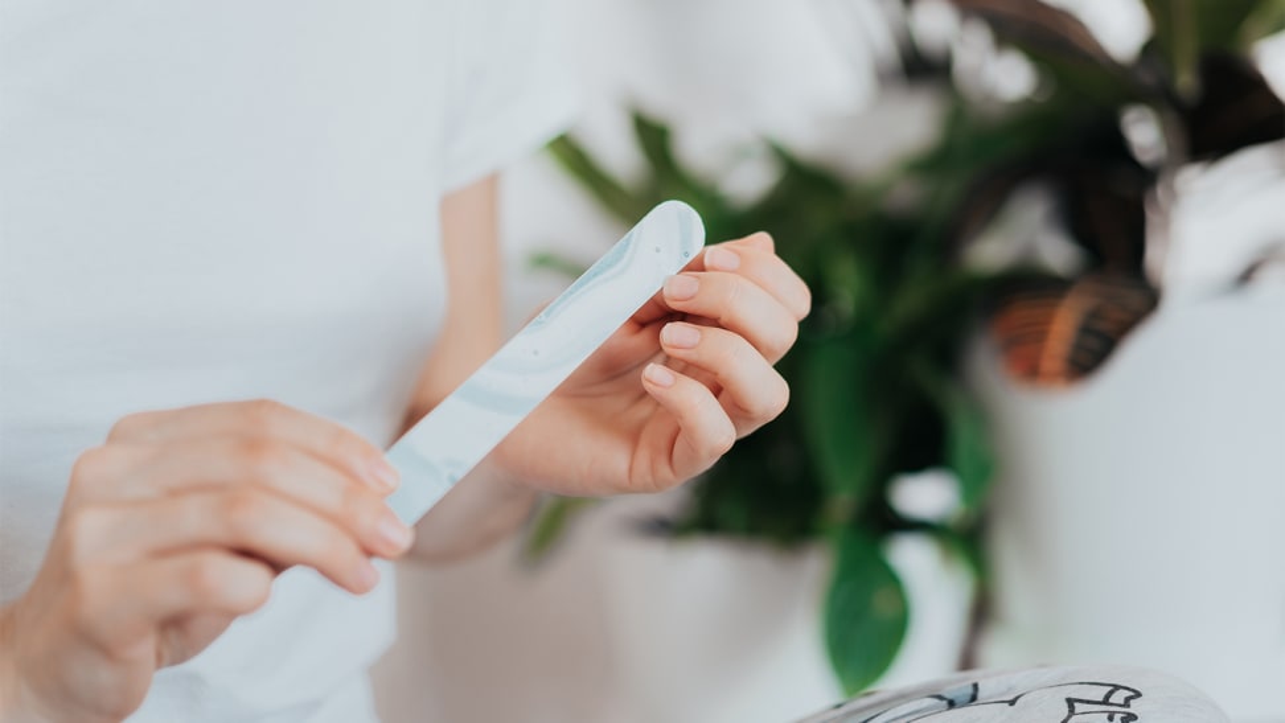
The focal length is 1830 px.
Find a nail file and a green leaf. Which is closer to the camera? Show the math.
Nail file: at (541, 357), depth ≈ 55.5 cm
Green leaf: at (842, 415), depth ≈ 106.4 cm
Compare the depths: 55.5 < 106.4
Closer: nail file
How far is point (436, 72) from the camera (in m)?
0.769
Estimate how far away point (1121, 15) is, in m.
1.329
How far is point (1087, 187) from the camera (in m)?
1.080
